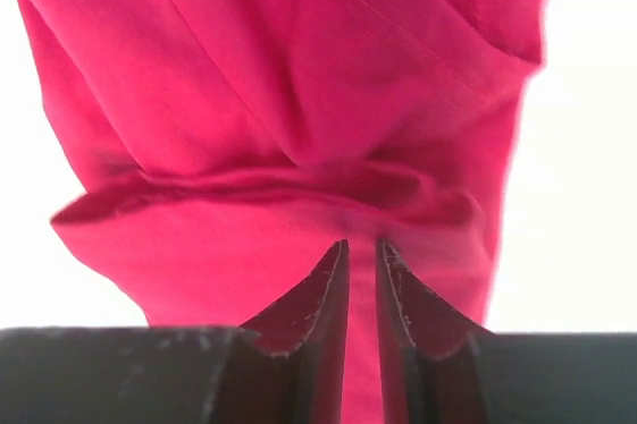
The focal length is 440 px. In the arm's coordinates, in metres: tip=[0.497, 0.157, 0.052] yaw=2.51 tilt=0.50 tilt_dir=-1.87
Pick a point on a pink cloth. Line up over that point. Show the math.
Pink cloth: pixel (270, 91)
Spot straight below the gripper: (363, 243)
Error right in the image: about -0.031 m
Error up in the image: about 0.051 m
Image right, in the arm's axes = (cos(yaw), sin(yaw)) = (cos(2.51), sin(2.51)) = (-0.807, 0.590)
Image up, in the arm's axes = (-sin(yaw), cos(yaw)) = (-0.590, -0.807)
Move = error right * image right + error up * image up = -0.031 * (-0.807, 0.590) + 0.051 * (-0.590, -0.807) = (-0.005, -0.059) m
Goal = tip + move = (0.497, 0.157) + (-0.005, -0.059) = (0.492, 0.098) m
Length of the move = sqrt((-0.005)^2 + (-0.059)^2) = 0.059 m
Lined up before moving (within 0.02 m)? 0.059 >= 0.02, so no
